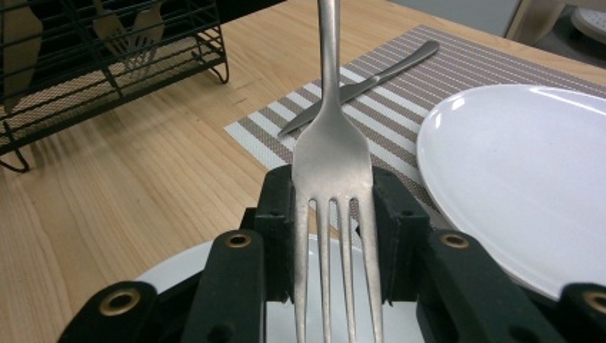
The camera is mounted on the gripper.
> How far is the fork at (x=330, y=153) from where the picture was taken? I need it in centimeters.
9.9 cm.
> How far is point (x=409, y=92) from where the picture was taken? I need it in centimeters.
29.9 cm.
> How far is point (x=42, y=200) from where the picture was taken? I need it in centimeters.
22.9 cm.
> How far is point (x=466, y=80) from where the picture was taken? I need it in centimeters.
30.9 cm.
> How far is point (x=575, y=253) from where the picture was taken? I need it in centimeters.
18.0 cm.
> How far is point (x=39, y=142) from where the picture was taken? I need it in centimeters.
27.3 cm.
